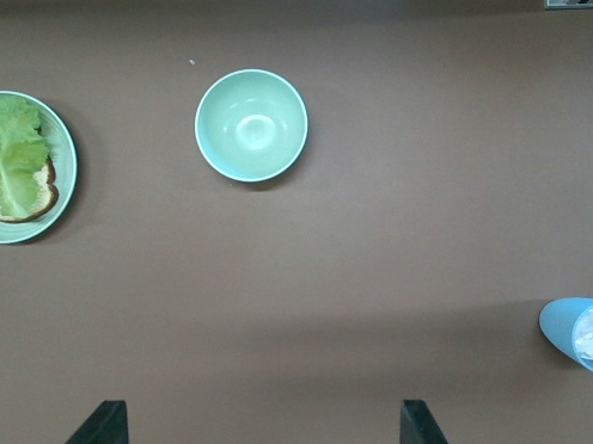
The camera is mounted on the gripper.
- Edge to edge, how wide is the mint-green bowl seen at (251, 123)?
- 13.6 centimetres.
